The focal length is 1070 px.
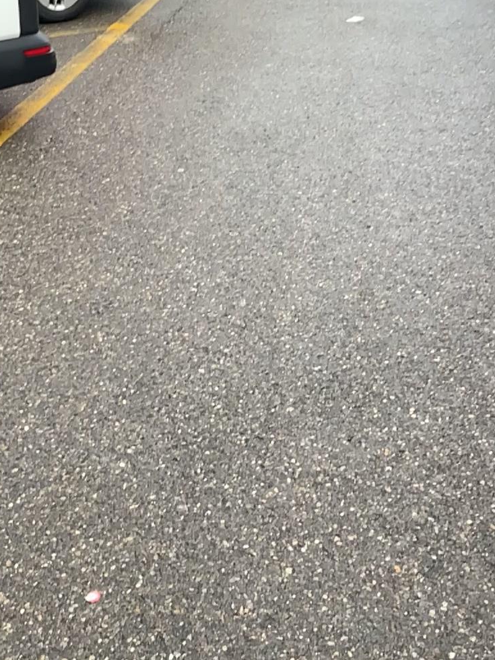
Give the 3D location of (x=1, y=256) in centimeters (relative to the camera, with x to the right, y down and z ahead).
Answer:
(-91, -27, 392)

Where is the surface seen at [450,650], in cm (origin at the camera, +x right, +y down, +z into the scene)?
(40, 63, 212)

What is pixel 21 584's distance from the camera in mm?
2294

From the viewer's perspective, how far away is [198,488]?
2623 mm

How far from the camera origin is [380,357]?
128 inches

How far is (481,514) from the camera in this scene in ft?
8.33

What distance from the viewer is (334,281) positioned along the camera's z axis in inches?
148

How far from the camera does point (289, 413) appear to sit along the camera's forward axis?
2.95 m

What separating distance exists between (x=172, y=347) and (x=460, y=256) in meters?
1.25

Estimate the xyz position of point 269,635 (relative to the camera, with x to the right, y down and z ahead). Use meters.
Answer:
(0.04, 0.61, 2.16)

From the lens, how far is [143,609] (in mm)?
2230

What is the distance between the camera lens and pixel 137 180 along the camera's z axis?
4.62m

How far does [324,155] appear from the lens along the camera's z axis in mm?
4887
